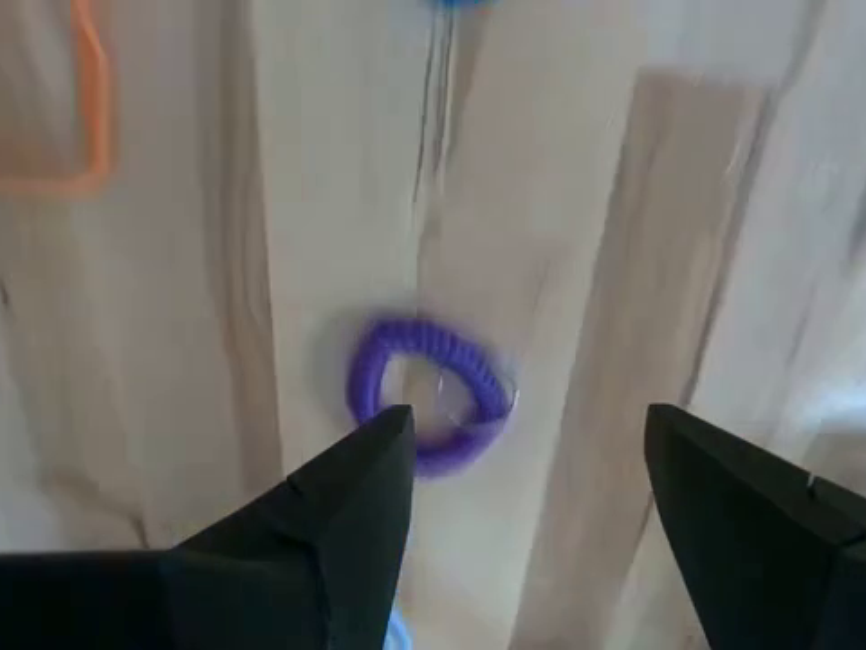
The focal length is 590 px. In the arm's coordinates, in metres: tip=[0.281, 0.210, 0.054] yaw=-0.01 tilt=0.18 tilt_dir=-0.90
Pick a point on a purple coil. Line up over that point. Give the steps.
Purple coil: pixel (415, 336)
Going straight down, the gripper lands at: (499, 283)
Gap right in the image ≈ -0.024 m
Gap up in the image ≈ -0.013 m
Image right, in the arm's axes = (cos(yaw), sin(yaw)) = (cos(-0.01), sin(-0.01)) = (1.000, -0.010)
Image up, in the arm's axes = (-sin(yaw), cos(yaw)) = (0.010, 1.000)
Move = gap right × image right + gap up × image up = -0.024 × (1.000, -0.010) + (-0.013) × (0.010, 1.000) = (-0.024, -0.013) m
Goal = tip + move = (0.281, 0.210) + (-0.024, -0.013) = (0.257, 0.197) m
Distance to move = √((-0.024)² + (-0.013)²) = 0.027 m
Lined up before the move (within 0.02 m)? 0.027 ≥ 0.02, so no
